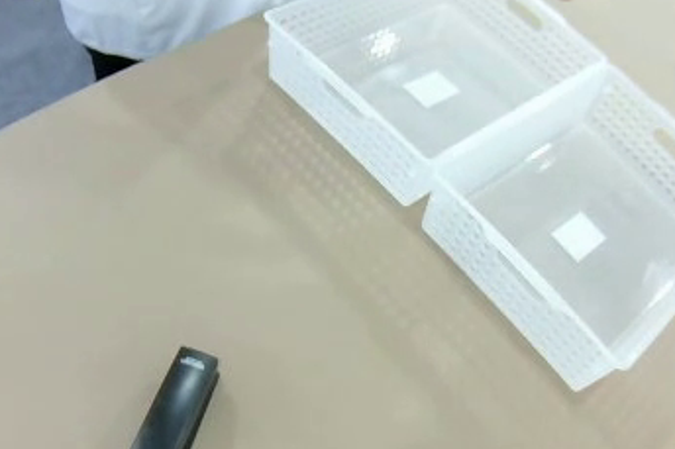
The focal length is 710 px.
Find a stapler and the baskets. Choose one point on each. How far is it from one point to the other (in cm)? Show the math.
Stapler: pixel (169, 434), depth ≈ 44.5 cm
Baskets: pixel (587, 228), depth ≈ 61.1 cm
Offset in the image plane ≈ 40.5 cm
Depth offset = 61.1 − 44.5 = 16.6 cm
Total distance = √(offset in the image plane² + depth offset²) = √(40.5² + 16.6²) = 43.8 cm
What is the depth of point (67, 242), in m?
0.56
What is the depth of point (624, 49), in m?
0.76
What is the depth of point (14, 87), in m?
1.87
